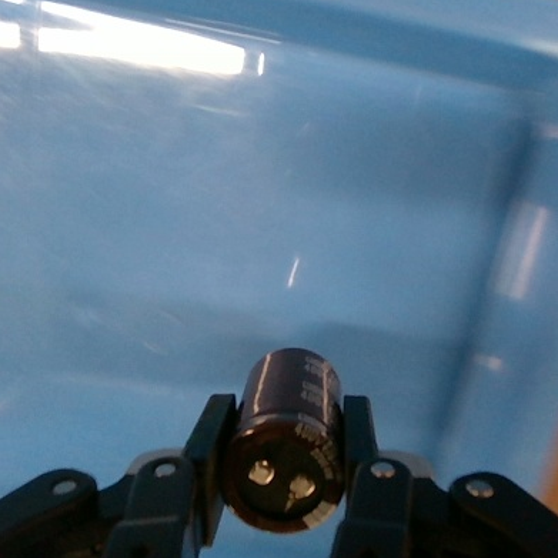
* **the capacitor_width:** 3 cm
* **the capacitor longest visible dimension:** 5 cm
